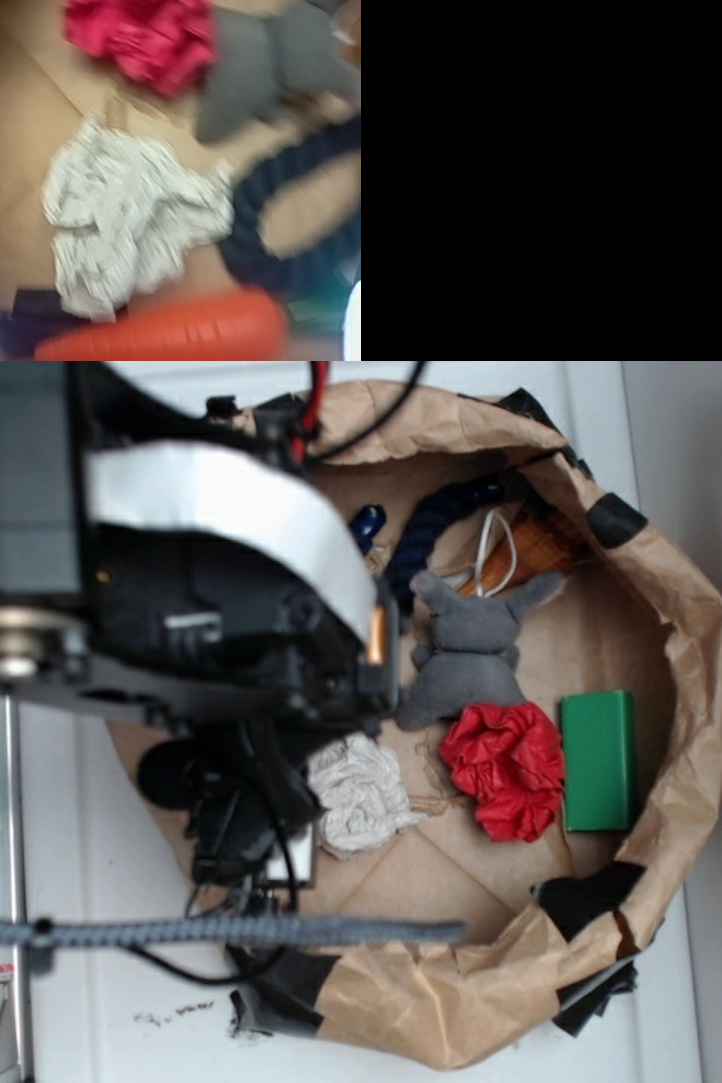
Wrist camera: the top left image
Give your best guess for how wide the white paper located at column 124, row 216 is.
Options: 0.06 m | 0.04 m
0.06 m
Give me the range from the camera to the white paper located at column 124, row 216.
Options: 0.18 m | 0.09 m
0.18 m
